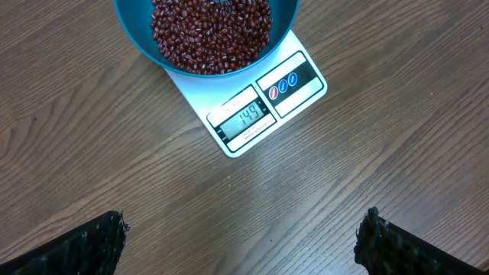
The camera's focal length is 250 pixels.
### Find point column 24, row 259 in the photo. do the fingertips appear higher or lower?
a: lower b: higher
b

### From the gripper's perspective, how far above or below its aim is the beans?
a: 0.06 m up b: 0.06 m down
a

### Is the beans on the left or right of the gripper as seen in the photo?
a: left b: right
a

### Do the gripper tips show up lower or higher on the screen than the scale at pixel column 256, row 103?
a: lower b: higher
a

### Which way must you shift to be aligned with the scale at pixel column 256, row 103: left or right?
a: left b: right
b

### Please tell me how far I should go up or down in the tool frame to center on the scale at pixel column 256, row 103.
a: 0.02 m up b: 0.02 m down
b

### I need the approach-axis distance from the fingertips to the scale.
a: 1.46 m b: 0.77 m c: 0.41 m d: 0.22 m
d

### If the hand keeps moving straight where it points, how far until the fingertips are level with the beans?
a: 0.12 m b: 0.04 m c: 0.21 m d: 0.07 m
c

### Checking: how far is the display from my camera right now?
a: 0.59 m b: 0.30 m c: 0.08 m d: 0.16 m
b

